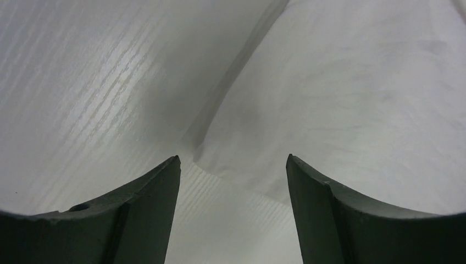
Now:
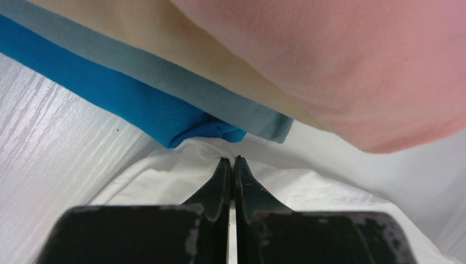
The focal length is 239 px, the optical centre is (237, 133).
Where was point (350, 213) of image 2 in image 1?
on the gripper
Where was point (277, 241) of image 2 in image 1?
on the gripper
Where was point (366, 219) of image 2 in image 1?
on the gripper
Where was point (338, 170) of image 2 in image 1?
out of view
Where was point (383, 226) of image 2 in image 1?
on the gripper
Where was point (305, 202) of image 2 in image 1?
out of view
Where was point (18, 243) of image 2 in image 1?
out of view
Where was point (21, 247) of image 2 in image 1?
out of view
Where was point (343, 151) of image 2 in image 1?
out of view
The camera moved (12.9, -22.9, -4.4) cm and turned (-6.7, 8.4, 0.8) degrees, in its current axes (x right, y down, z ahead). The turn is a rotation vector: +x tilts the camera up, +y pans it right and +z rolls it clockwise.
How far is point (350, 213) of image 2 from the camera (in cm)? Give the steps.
In image 1: it moves with the camera, so can't triangulate
Estimated depth ≈ 3.3 cm
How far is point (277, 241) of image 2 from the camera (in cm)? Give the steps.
In image 1: it moves with the camera, so can't triangulate
Estimated depth ≈ 3.1 cm
